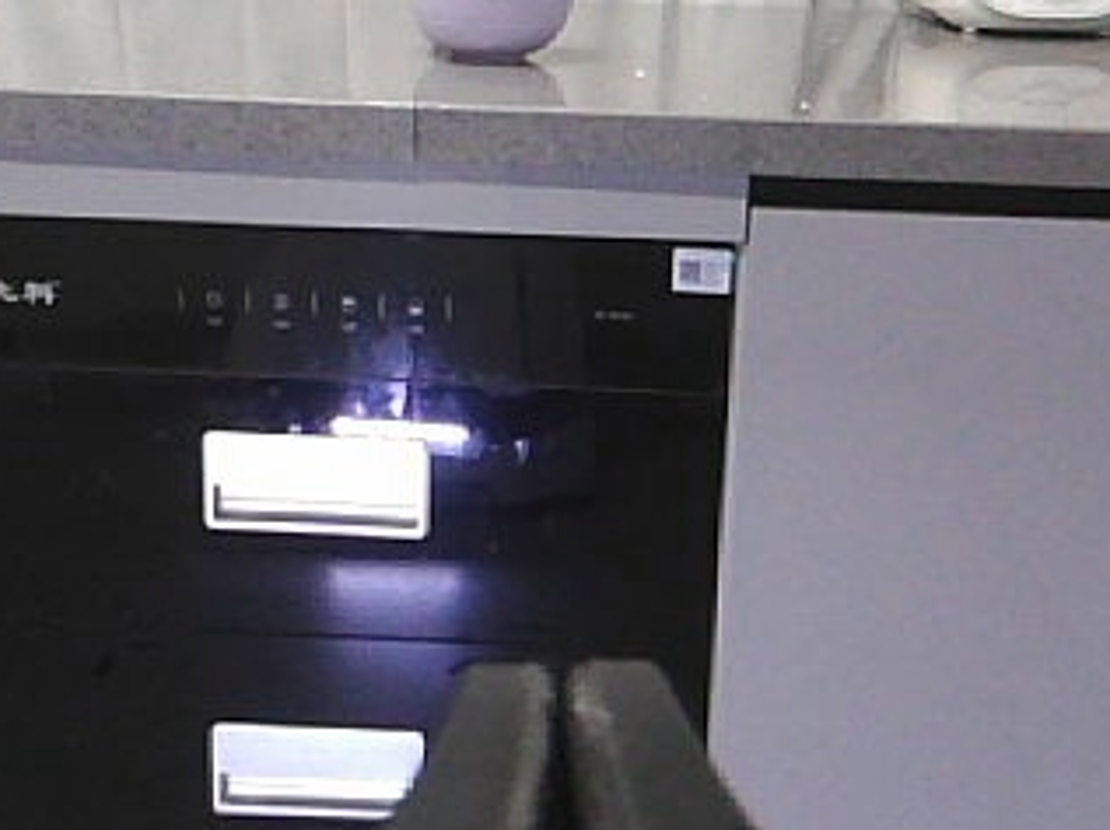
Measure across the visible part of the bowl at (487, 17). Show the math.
Physical span ≈ 11.4 cm
Edge pixels: (414, 17), (565, 17)
Apparent span = 565 − 414 = 151 px
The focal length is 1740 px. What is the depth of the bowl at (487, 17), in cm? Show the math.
Depth = focal length × physical span ÷ apparent span = 1740 × 11.4 ÷ 151 = 131.4 cm
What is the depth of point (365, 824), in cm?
135.3
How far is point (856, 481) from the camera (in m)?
1.237
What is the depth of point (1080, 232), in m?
1.169
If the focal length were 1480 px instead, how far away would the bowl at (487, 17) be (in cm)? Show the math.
Depth = focal length × physical span ÷ apparent span = 1480 × 11.4 ÷ 151 = 111.7 cm
